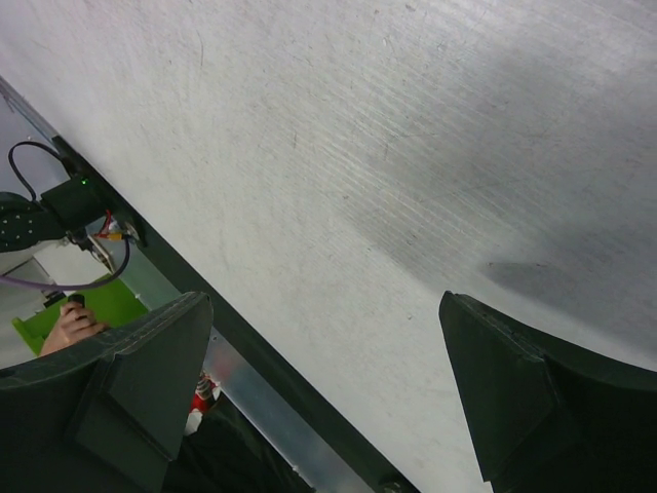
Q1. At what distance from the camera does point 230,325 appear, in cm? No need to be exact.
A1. 49 cm

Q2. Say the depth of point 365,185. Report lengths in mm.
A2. 173 mm

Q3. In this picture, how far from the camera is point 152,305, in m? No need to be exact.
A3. 0.92 m

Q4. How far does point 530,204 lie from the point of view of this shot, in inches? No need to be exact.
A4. 5 in

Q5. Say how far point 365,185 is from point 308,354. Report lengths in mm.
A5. 218 mm

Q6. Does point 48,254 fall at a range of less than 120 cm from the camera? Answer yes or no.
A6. No

